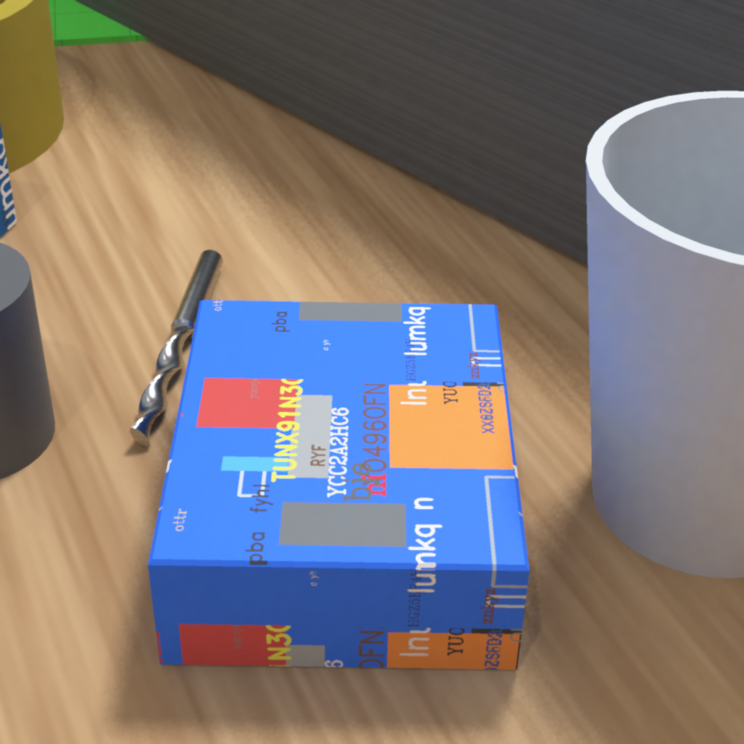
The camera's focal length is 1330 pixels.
The estimated distance from the box located at <341, 491> to pixel <454, 568> is 2.9 cm.
From the lens, the box located at <341, 491> is about 25.6 cm away.
Seen from the camera, pixel <281, 376> lies at a depth of 28.5 cm.
The distance separating pixel <299, 623> and pixel <694, 42> is roughly 16.9 cm.
Pixel <525, 305> appears at a camera distance of 35.9 cm.
